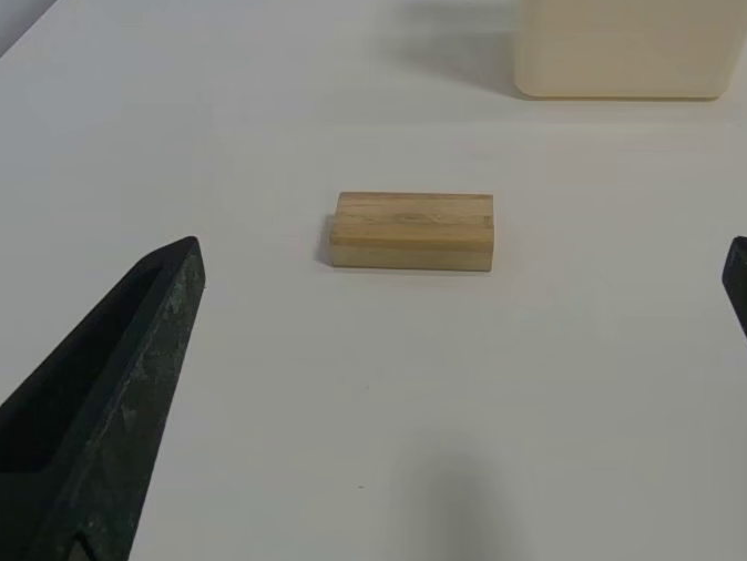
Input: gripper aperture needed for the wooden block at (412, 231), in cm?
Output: 3.1 centimetres.
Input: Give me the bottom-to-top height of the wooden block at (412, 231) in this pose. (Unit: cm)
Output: 1.7 centimetres.
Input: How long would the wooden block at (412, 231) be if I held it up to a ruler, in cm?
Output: 6.1 centimetres.
